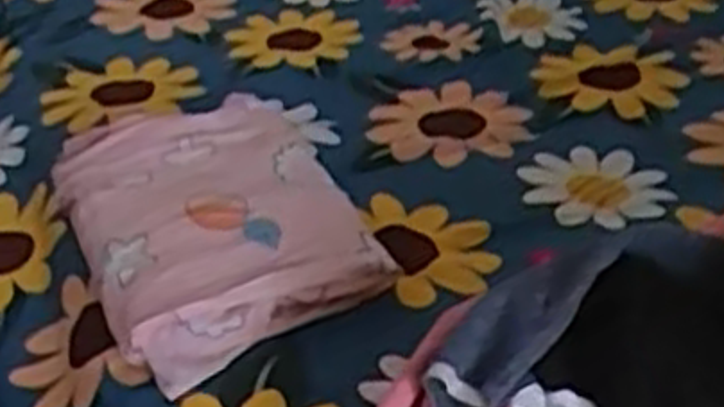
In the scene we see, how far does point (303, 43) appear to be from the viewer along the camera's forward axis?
1.361 metres

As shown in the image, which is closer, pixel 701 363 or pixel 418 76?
pixel 701 363

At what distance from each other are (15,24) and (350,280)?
68.4cm

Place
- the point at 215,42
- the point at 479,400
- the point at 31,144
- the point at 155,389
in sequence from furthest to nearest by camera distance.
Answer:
the point at 215,42, the point at 31,144, the point at 155,389, the point at 479,400

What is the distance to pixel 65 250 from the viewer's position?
3.488ft

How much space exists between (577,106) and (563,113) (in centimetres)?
2.0

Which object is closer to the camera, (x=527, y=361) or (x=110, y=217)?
(x=527, y=361)

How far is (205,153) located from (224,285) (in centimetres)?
17.9

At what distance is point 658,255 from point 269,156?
39.0cm

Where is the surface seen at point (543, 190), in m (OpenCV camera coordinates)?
(0.154, -0.011, 1.056)

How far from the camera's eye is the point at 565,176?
42.45 inches

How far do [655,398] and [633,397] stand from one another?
1.9cm

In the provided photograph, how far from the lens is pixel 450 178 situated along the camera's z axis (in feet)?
3.590

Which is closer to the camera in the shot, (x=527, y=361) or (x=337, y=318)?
(x=527, y=361)

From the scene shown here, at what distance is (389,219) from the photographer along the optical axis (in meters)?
1.032

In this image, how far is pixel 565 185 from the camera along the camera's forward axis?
1065 mm

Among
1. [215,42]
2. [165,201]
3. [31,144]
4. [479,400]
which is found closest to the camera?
[479,400]

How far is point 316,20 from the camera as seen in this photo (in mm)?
1389

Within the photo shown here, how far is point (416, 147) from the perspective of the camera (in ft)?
3.742

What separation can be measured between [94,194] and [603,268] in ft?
1.499

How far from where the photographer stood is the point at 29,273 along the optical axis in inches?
42.39

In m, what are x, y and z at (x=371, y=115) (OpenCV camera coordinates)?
(0.010, -0.083, 1.186)

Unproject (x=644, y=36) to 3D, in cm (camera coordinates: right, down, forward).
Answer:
(30.0, -17.7, 132.9)
